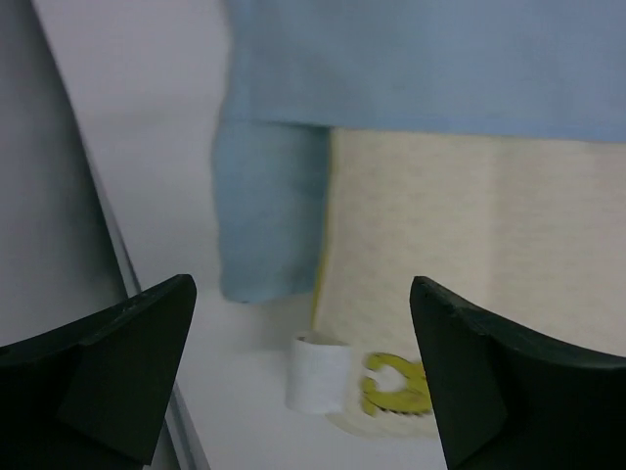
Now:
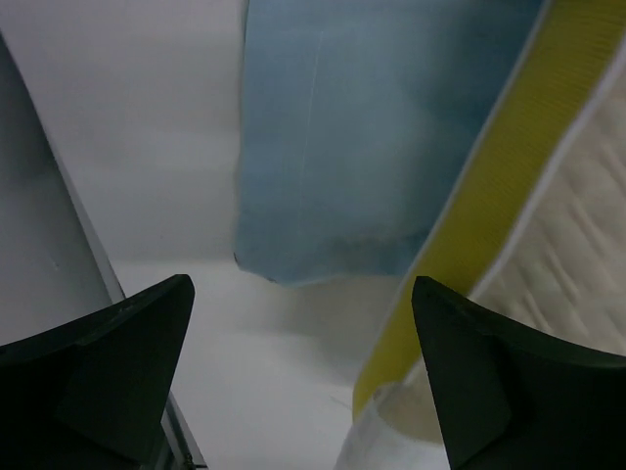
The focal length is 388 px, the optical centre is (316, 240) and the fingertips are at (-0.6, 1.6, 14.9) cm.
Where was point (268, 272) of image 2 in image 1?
[242, 299]
